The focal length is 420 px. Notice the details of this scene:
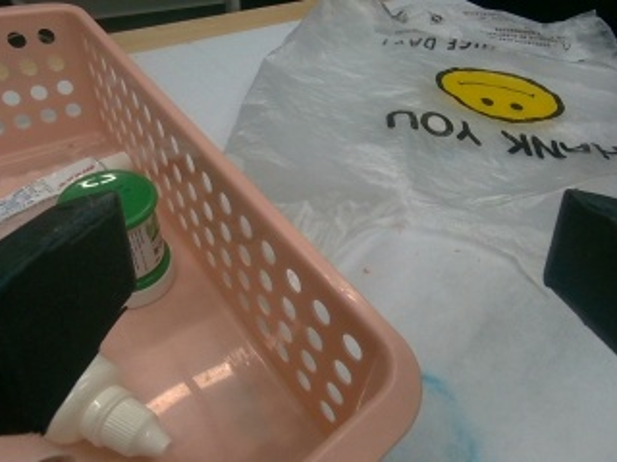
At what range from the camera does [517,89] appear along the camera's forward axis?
0.396 metres

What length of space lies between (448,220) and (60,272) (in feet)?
0.786

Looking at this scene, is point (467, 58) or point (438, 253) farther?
point (467, 58)

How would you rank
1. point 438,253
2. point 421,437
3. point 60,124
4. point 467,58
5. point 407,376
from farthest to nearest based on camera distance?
point 467,58 > point 60,124 > point 438,253 > point 421,437 > point 407,376

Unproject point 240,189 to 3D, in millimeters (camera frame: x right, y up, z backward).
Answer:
(-24, 15, -151)

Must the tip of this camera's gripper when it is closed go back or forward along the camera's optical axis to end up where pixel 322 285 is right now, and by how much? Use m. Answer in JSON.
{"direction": "forward", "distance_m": 0.021}

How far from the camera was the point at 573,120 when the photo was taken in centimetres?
36.9

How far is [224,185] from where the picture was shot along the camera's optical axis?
159 millimetres

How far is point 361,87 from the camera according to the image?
36.1 cm

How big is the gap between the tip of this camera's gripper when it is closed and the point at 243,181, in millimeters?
56

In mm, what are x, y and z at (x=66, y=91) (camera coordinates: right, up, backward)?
(-157, 91, -274)

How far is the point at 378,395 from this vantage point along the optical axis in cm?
10.2

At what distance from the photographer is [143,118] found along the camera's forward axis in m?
0.210

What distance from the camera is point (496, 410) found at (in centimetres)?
18.5

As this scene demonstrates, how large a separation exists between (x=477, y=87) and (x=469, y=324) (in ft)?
0.861

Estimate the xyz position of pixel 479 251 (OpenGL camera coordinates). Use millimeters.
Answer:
(103, -12, -251)

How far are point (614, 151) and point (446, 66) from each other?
16.7 centimetres

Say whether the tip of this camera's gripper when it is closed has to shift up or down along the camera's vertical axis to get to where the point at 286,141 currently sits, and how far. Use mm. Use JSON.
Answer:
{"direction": "up", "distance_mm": 61}

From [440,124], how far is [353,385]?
0.860ft

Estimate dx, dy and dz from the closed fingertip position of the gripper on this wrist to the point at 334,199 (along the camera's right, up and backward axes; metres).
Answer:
(0.010, 0.016, -0.164)

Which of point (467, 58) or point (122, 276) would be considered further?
point (467, 58)

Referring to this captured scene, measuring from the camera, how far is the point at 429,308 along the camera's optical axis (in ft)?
0.724

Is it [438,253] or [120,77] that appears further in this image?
[438,253]

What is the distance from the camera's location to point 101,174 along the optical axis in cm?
18.5

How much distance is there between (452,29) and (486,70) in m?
0.084

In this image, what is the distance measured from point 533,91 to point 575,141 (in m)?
0.079

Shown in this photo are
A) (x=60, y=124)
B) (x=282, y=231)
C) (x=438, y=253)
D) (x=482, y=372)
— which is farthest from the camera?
(x=60, y=124)
